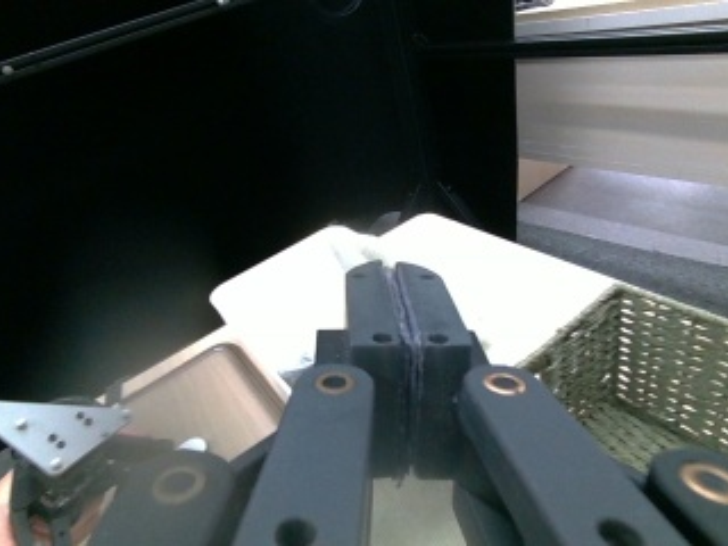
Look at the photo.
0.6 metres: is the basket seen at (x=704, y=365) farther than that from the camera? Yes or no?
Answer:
No.
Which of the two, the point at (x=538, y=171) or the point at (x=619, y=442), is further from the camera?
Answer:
point at (x=538, y=171)
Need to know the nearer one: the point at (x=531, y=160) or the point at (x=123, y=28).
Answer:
point at (x=123, y=28)
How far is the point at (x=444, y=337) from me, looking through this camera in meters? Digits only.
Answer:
0.08
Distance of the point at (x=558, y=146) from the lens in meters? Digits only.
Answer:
1.68
